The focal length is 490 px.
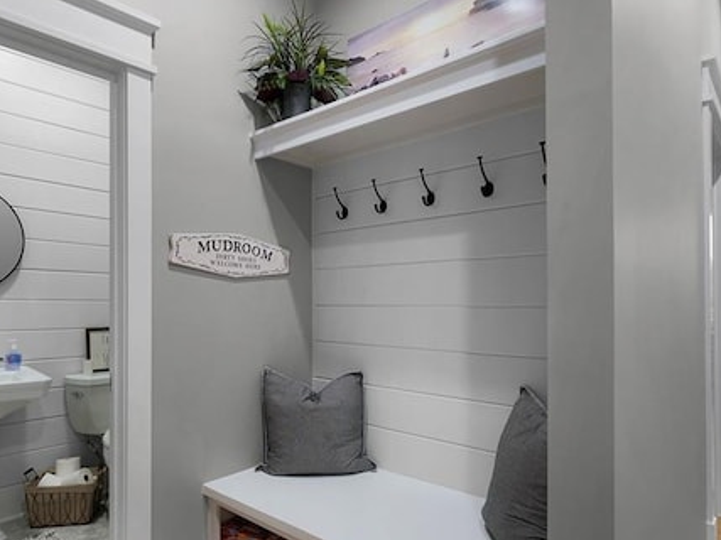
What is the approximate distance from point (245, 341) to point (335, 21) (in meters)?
1.55

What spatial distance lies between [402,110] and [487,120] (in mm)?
334

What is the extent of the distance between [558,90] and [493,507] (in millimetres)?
1143

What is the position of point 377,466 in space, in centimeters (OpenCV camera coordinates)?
(7, 83, 204)

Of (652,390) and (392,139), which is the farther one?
(392,139)

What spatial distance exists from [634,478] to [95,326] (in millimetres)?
3039

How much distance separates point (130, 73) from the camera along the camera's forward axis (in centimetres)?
167

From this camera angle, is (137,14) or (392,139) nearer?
(137,14)

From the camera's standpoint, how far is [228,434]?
1917 millimetres

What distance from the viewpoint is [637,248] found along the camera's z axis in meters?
1.08

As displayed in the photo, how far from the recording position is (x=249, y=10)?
2.11m

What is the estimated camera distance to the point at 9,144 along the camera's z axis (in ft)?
8.98

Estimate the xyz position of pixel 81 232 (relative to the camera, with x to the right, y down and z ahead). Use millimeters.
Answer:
(-1766, -236, 3042)

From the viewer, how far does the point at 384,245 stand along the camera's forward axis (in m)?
2.11

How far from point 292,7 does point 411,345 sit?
1.63m

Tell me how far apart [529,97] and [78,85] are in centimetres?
276

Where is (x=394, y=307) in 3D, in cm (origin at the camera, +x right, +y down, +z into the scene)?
(14, 16, 206)

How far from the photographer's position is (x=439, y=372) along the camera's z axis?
1.91 m

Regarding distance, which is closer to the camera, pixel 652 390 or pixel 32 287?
pixel 652 390

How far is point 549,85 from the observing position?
3.32ft

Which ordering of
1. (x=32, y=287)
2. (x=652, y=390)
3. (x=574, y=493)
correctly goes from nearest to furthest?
(x=574, y=493)
(x=652, y=390)
(x=32, y=287)

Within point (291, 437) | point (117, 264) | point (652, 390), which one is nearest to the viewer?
point (652, 390)

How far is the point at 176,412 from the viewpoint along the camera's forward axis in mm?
1742
